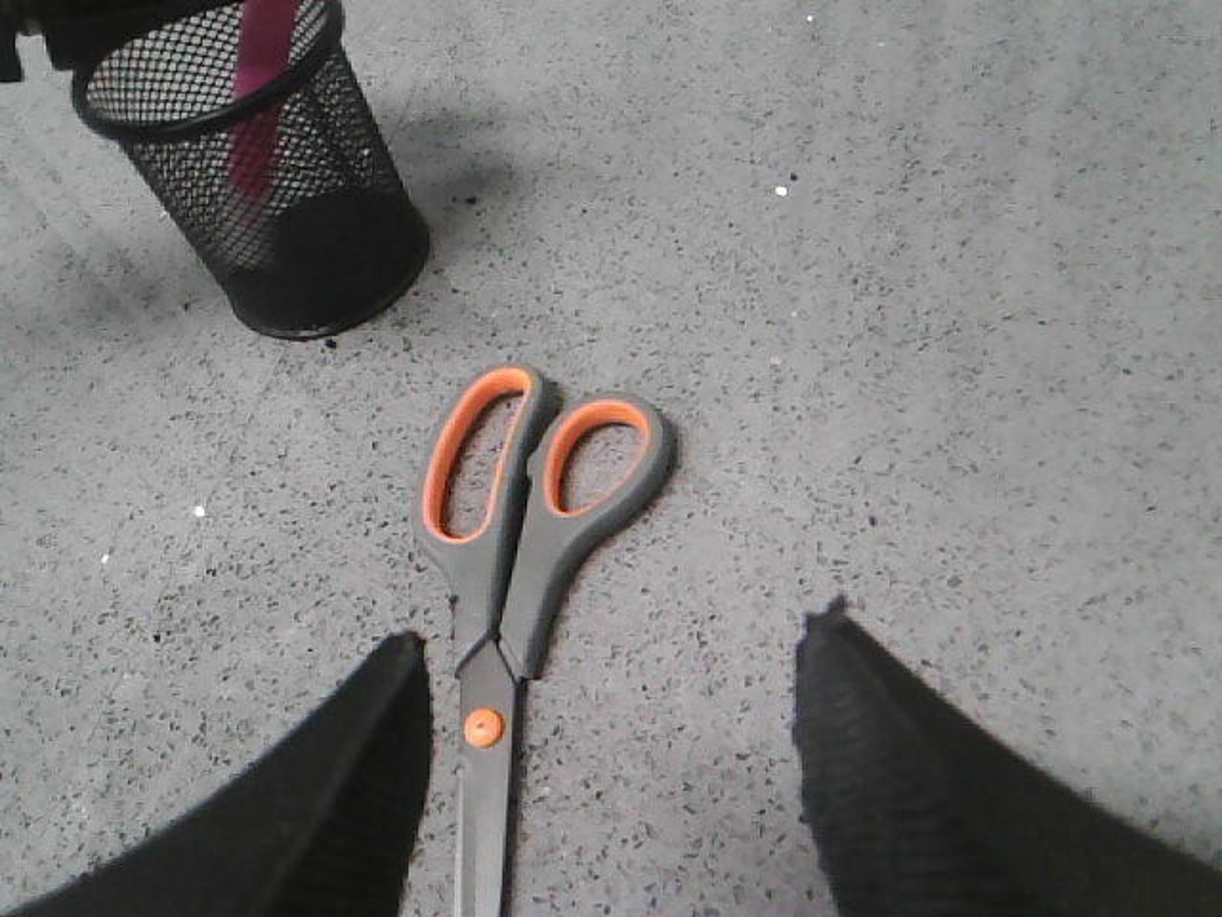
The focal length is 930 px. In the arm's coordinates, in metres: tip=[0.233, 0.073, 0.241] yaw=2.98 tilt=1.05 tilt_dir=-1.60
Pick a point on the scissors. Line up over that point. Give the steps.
Scissors: pixel (510, 568)
Where the gripper would land: (748, 913)
Offset right in the image: about -0.058 m
Offset up in the image: about 0.092 m
Image right, in the arm's axes = (cos(yaw), sin(yaw)) = (cos(2.98), sin(2.98)) = (-0.987, 0.161)
Image up, in the arm's axes = (-sin(yaw), cos(yaw)) = (-0.161, -0.987)
Move = offset right * image right + offset up * image up = -0.058 * (-0.987, 0.161) + 0.092 * (-0.161, -0.987) = (0.042, -0.100) m
Target = tip + move = (0.233, 0.073) + (0.042, -0.100) = (0.275, -0.027) m
Distance to move = sqrt(0.042^2 + (-0.100)^2) = 0.108 m
Lined up before the move (within 0.02 m)? 0.108 >= 0.02, so no
